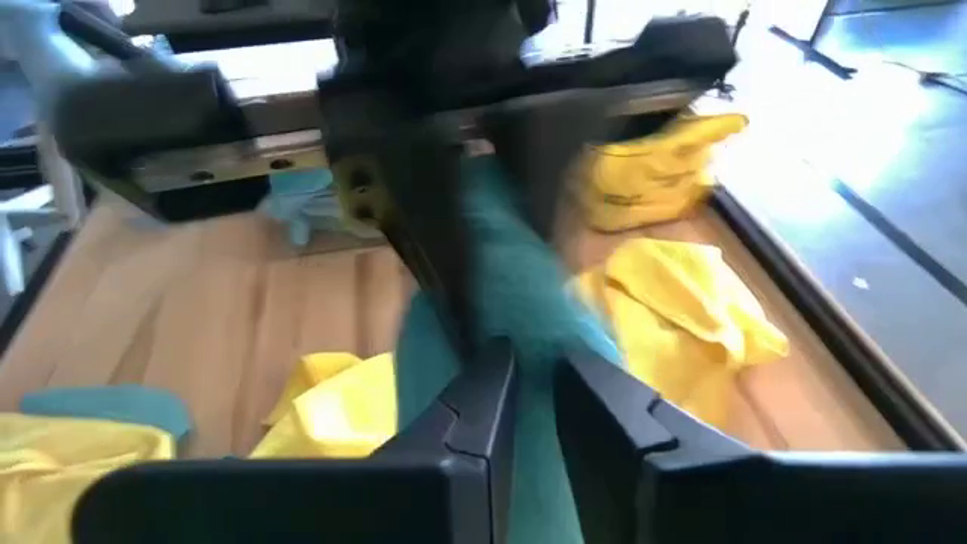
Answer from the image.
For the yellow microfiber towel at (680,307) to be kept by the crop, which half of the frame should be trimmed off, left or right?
left
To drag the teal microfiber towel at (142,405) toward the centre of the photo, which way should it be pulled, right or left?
right
